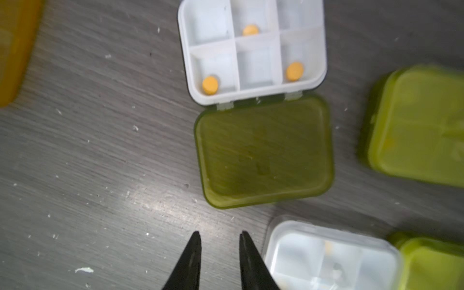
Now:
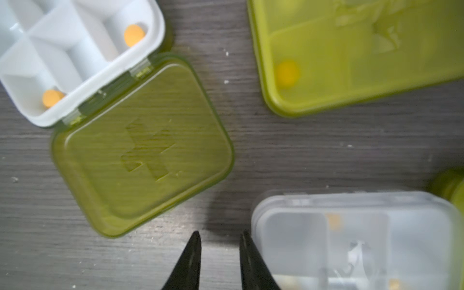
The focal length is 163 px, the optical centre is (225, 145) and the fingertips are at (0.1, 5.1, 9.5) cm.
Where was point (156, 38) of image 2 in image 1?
[316, 82]
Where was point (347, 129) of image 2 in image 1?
[399, 191]
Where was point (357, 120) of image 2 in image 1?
[408, 188]
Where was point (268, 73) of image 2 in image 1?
[381, 140]
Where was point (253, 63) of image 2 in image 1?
[360, 124]
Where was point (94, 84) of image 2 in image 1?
[257, 92]
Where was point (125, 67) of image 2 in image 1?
[284, 90]
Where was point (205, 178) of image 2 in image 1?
[297, 189]
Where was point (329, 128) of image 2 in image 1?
[389, 186]
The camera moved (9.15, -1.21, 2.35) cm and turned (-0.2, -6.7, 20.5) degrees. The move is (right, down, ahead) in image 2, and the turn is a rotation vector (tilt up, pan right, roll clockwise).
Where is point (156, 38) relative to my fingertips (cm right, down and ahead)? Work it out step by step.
Same point in image 1: (316, 82)
Lens distortion: small
Without the rotation = (316, 82) rotated by (0.2, 6.7, -20.5) degrees = (312, 44)
Parallax in x = 312 - 156 = 156 px
Pixels from centre = 312 - 225 = 87 px
Depth = (focal length * move right - pixels from centre * move ahead) / parallax = (163 * 9.15 - 87 * 2.35) / 156 = (1491.45 - 204.45) / 156 = 1287 / 156 = 8.2 cm
Right of the camera ~ -3.5 cm
Down from the camera ~ -5.1 cm
Offset = (right, down, depth) - fingertips = (-3.5, -5.1, 8.2) - (0.1, 5.1, 9.5) = (-3.6, -10.2, -1.3) cm
Between the fingers? no
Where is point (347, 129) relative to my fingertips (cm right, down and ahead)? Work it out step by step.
Same point in image 1: (399, 191)
Lens distortion: small
Without the rotation = (399, 191) rotated by (0.2, 6.7, -20.5) degrees = (452, 120)
Parallax in x = 452 - 347 = 105 px
Pixels from centre = 452 - 225 = 227 px
Depth = (focal length * move right - pixels from centre * move ahead) / parallax = (163 * 9.15 - 227 * 2.35) / 105 = (1491.45 - 533.45) / 105 = 958 / 105 = 9.1 cm
Right of the camera = (x - centre x) * depth / focal length = (347 - 225) * 9.1 / 163 = 6.8 cm
Down from the camera = (y - centre y) * depth / focal length = (129 - 145) * 9.1 / 163 = -0.9 cm
Offset = (right, down, depth) - fingertips = (6.8, -0.9, 9.1) - (0.1, 5.1, 9.5) = (6.7, -6.0, -0.4) cm
Between the fingers? no
